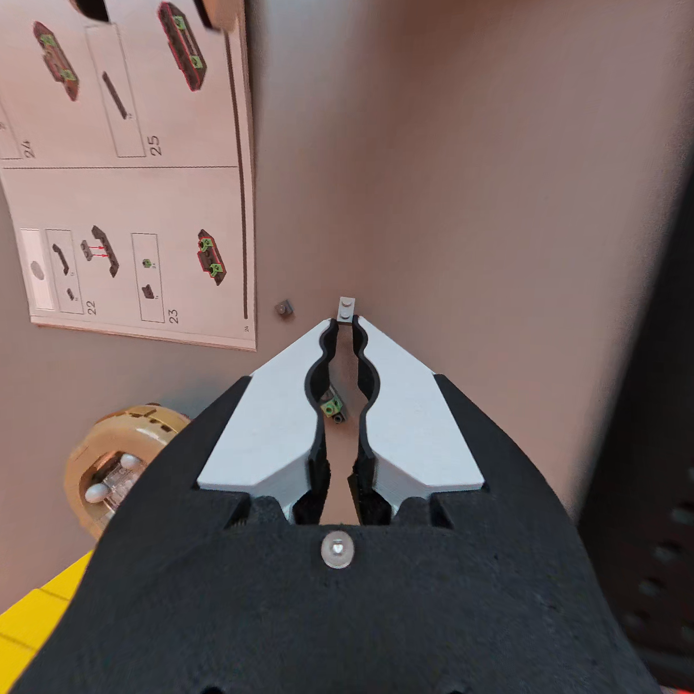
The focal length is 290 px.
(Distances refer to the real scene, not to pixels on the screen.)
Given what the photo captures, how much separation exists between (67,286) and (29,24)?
137mm

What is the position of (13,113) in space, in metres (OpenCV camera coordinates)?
(-0.195, -0.136, 0.170)

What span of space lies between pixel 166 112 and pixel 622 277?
23.8 centimetres

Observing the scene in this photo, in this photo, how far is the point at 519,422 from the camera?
157mm

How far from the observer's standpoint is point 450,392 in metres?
0.089

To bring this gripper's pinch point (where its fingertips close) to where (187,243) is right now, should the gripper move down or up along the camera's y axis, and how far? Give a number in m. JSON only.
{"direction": "up", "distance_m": 0.047}

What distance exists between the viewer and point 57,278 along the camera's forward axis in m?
0.198

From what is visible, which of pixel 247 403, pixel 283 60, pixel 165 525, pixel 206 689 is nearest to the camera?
pixel 206 689

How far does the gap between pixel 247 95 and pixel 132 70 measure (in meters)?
0.063

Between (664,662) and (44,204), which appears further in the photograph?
(44,204)

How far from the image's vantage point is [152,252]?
179mm

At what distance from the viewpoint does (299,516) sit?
18.9 cm

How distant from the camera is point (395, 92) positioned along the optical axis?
0.439 ft

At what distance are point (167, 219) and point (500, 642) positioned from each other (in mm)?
216

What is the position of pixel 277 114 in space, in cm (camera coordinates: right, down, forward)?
(-3.5, -11.7, 14.6)

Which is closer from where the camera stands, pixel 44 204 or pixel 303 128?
pixel 303 128

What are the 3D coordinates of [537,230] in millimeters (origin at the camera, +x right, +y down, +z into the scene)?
(88, -54, 135)

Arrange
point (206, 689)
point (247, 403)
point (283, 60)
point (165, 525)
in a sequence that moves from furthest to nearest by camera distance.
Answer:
point (283, 60), point (247, 403), point (165, 525), point (206, 689)

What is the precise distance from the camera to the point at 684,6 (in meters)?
0.108

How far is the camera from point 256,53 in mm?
142

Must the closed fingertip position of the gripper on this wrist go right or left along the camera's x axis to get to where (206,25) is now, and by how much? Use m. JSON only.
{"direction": "left", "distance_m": 0.029}

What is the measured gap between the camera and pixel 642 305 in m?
0.133

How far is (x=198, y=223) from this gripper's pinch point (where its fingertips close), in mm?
103

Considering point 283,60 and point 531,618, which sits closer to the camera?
point 531,618

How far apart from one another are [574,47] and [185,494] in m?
0.206

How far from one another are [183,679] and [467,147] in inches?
7.15

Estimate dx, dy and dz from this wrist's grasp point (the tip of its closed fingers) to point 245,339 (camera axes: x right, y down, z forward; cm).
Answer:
(-6.2, 1.0, 2.7)
